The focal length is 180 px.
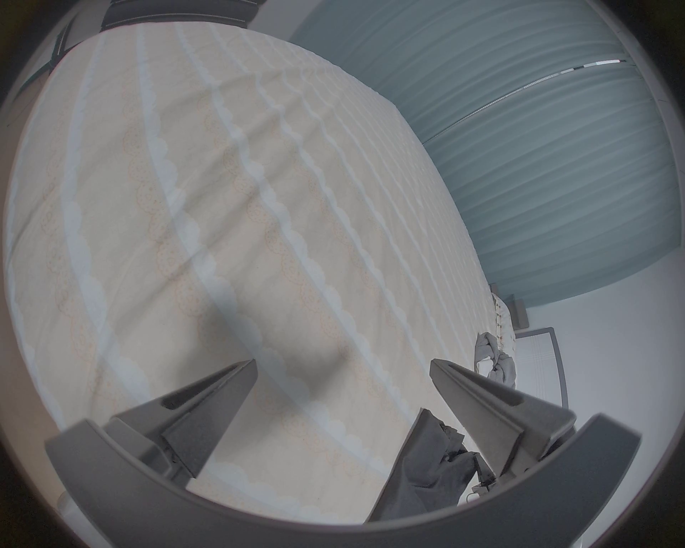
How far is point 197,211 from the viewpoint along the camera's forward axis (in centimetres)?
10.5

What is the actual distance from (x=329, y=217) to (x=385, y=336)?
0.147 metres

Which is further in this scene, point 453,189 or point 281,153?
point 453,189

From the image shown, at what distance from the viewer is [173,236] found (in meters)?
0.091

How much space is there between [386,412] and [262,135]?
0.330 meters

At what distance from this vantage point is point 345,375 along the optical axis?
0.502 ft

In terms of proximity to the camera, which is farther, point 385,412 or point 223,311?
point 385,412

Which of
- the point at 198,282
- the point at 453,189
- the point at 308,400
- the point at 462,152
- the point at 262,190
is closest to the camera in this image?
the point at 198,282

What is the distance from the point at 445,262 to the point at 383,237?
0.898 ft

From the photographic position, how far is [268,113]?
169 mm

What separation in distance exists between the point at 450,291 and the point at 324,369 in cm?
38.8

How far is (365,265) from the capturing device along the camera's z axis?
212mm

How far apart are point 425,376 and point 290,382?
21.7 centimetres

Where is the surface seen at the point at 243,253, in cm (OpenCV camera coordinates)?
(-7.0, -1.5, 12.3)

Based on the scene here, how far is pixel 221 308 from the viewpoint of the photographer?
104 millimetres

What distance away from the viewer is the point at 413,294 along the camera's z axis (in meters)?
0.270

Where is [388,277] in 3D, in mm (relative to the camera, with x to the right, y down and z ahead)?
(61, 3, 237)

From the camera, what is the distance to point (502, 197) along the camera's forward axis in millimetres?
992

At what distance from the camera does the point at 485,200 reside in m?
1.073

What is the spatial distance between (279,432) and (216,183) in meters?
0.191

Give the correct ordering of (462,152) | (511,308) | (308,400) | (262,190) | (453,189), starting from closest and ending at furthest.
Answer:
1. (308,400)
2. (262,190)
3. (462,152)
4. (453,189)
5. (511,308)

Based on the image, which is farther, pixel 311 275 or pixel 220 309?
pixel 311 275

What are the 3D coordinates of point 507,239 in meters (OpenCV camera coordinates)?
(1.276, -0.272, 1.113)
